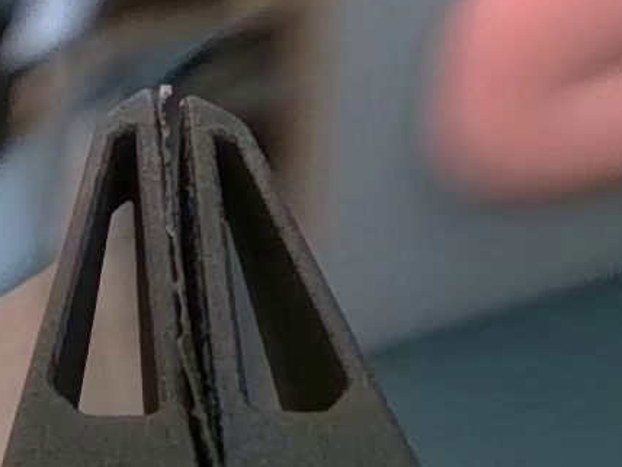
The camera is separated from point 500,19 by 64.0 centimeters.
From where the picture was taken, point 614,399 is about 77.2 centimeters away.
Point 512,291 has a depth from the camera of 84.3 centimeters.
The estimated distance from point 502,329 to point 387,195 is 17.2 centimeters.
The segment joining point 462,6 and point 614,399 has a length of 31.6 centimeters.
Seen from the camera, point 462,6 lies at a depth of 64.8 centimeters.
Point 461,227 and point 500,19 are 18.5 centimeters apart.
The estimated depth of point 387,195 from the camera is 71.7 centimeters.
